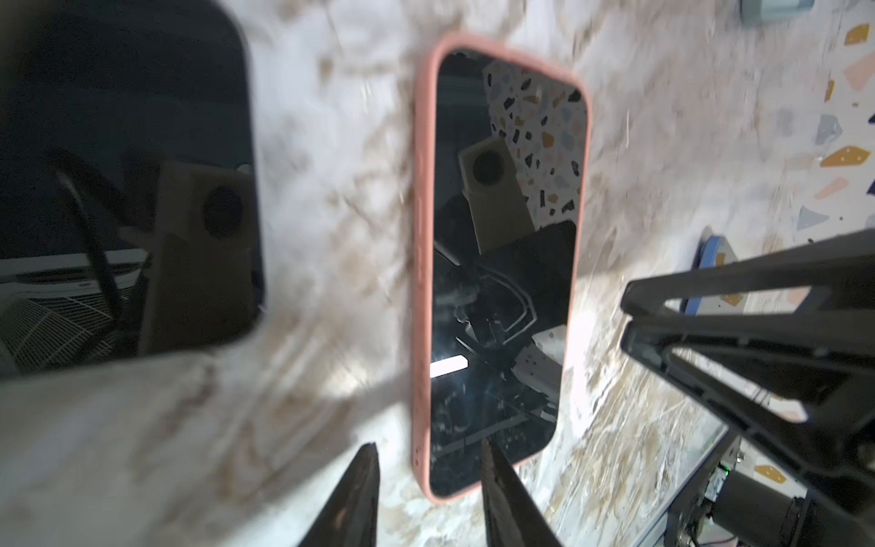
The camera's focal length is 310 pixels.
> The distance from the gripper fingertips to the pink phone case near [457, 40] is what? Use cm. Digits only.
11.9
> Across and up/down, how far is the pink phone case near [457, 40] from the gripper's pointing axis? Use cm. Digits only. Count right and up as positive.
(0.9, 10.8)
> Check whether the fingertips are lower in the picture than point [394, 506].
no
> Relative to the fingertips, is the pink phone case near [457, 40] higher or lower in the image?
higher
